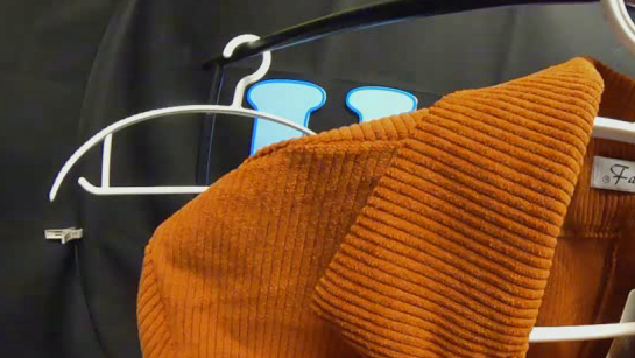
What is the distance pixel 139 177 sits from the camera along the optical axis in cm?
83.5

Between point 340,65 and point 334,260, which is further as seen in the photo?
point 340,65

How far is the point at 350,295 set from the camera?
0.361 feet

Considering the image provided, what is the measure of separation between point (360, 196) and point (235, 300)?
2.58 inches

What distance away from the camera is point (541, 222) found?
0.287ft

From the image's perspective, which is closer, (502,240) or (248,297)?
(502,240)

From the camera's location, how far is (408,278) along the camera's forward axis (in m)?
0.105

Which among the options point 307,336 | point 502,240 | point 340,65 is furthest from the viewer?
point 340,65

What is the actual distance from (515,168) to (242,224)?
91 millimetres

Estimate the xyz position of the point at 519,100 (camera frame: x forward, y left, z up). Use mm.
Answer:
(98, -59, 28)

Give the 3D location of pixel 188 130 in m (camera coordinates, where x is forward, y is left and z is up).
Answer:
(0.779, 0.290, 0.119)

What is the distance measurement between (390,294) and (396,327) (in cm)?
1.3

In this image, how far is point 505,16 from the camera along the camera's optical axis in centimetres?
57.0

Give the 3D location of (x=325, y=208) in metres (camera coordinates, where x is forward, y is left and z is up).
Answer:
(0.118, -0.002, -0.010)

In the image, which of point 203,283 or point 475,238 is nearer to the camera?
point 475,238

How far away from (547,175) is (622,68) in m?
0.680

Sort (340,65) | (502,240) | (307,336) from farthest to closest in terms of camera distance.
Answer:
(340,65), (307,336), (502,240)

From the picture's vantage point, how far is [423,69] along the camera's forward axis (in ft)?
2.030

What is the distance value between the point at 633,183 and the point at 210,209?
16.7 cm

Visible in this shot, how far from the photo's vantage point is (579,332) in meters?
0.112

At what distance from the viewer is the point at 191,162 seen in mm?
777

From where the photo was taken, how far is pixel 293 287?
0.411 feet

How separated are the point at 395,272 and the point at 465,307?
0.97 inches
